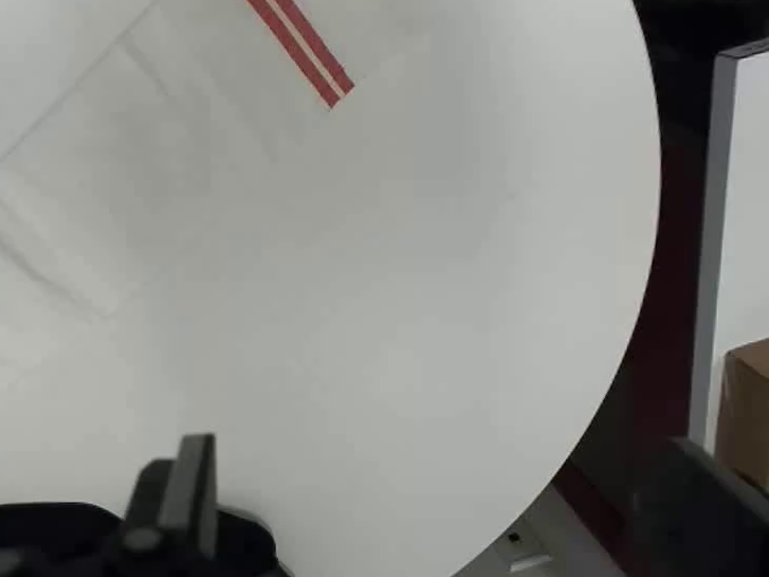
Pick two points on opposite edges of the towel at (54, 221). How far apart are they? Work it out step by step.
True span ~ 14.2 cm
Edge pixels: (0, 160), (125, 301)
Span in pixels = sqrt((125 - 0)**2 + (301 - 160)**2) = 188 px
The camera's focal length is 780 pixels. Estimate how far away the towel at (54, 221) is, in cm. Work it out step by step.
Distance = focal length * true span / span in pixels = 780 * 14.2 / 188 = 58.9 cm
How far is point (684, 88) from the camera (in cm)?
72.3
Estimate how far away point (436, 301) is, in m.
0.696
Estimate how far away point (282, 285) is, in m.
0.661
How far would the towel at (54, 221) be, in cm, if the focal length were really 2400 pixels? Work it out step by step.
Distance = focal length * true span / span in pixels = 2400 * 14.2 / 188 = 181.3 cm
